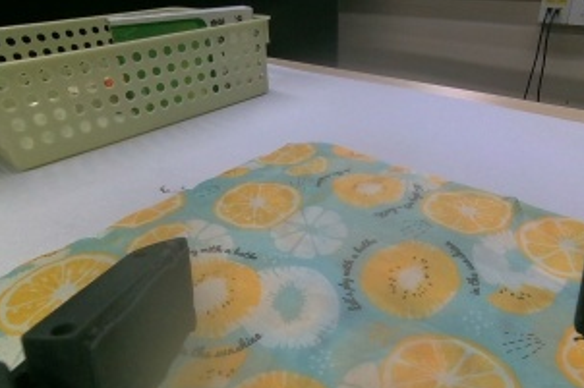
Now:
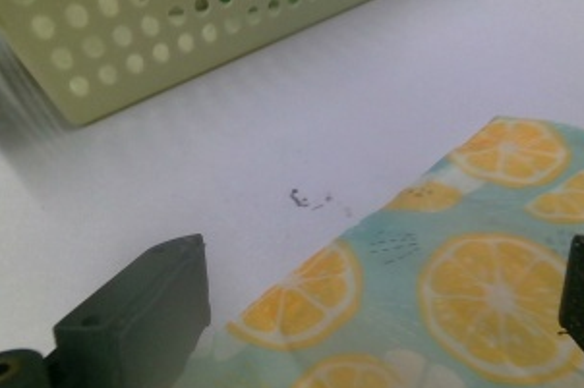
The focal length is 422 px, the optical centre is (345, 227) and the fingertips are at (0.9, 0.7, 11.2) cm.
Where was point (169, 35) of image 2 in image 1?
[91, 116]
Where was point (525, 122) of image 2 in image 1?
[300, 144]
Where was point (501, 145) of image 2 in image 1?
[283, 153]
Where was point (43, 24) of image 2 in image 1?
[10, 102]
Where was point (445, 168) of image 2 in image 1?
[248, 163]
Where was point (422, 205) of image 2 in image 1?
[229, 175]
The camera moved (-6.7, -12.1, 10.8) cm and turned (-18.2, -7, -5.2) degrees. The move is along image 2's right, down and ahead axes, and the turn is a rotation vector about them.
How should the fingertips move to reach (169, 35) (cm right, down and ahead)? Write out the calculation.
Match in image 1: (91, 116)
Lens distortion: small
Without the rotation = (91, 116) rotated by (18.2, 7, 5.2) degrees = (143, -56)
Disparity in y = -56 − 35 = -91 px
Pixels from centre = -56 − 227 = -283 px
Depth = (focal length × move down − pixels from centre × move ahead) ÷ disparity = (422 × (-12.1) − (-283) × 10.8) ÷ (-91) = (-5106.2 − (-3056.4)) ÷ (-91) = -2049.8 ÷ (-91) = 22.5 cm
Right of the camera = (x − centre x) × depth ÷ focal length = (169 − 345) × 22.5 ÷ 422 = -9.4 cm
Down from the camera = (y − centre y) × depth ÷ focal length = (35 − 227) × 22.5 ÷ 422 = -10.2 cm
Offset = (right, down, depth) − fingertips = (-9.4, -10.2, 22.5) − (0.9, 0.7, 11.2) = (-10.3, -10.9, 11.3) cm
Between the fingers? no
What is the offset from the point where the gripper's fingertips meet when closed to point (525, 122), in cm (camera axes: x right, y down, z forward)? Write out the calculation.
Match in image 1: (300, 144)
Lens distortion: small
Without the rotation = (300, 144) rotated by (18.2, 7, 5.2) degrees = (365, -11)
Disparity in x = 365 − 525 = -160 px
Pixels from centre = 365 − 345 = 20 px
Depth = (focal length × move right − pixels from centre × move ahead) ÷ disparity = (422 × (-6.7) − 20 × 10.8) ÷ (-160) = (-2827.4 − 216) ÷ (-160) = -3043.4 ÷ (-160) = 19.0 cm
Right of the camera = (x − centre x) × depth ÷ focal length = (525 − 345) × 19.0 ÷ 422 = 8.1 cm
Down from the camera = (y − centre y) × depth ÷ focal length = (122 − 227) × 19.0 ÷ 422 = -4.7 cm
Offset = (right, down, depth) − fingertips = (8.1, -4.7, 19.0) − (0.9, 0.7, 11.2) = (7.2, -5.4, 7.8) cm
Between the fingers? no
